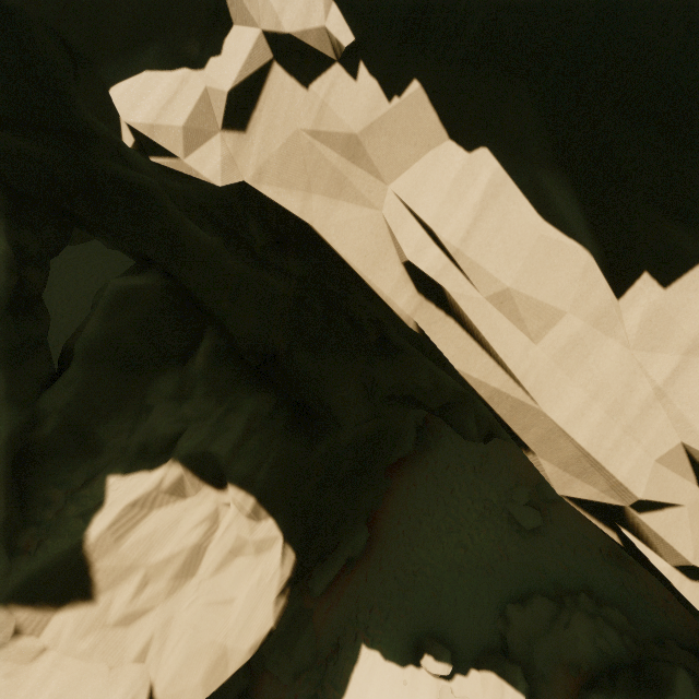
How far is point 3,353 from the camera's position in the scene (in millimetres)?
8875

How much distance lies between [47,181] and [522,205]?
1113 cm

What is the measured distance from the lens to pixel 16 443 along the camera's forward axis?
8.69 m

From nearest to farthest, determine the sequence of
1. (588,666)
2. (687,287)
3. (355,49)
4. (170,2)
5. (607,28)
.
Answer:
(607,28), (687,287), (355,49), (170,2), (588,666)

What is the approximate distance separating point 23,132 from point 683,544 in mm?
13189

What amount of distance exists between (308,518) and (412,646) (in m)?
7.87

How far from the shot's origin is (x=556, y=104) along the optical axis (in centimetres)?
465

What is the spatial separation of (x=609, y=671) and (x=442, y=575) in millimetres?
6999

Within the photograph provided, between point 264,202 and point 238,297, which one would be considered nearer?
point 264,202

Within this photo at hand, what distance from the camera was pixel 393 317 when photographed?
6.31 m

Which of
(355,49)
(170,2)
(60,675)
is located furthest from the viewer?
(60,675)

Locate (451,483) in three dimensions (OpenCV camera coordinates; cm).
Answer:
(546, 715, 1867)

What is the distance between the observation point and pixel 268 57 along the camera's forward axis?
497 cm

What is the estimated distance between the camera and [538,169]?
469 centimetres

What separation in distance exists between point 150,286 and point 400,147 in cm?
827

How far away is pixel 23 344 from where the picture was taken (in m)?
9.24

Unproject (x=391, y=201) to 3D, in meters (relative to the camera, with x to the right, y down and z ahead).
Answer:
(0.60, -2.13, 5.02)

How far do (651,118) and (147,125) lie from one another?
6488 millimetres

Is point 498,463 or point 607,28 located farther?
point 498,463

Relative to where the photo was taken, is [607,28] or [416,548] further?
[416,548]

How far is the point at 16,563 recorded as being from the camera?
8258mm

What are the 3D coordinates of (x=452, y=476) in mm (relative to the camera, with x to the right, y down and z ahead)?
(5574, 6872, 18875)

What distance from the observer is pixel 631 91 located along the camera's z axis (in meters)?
4.10
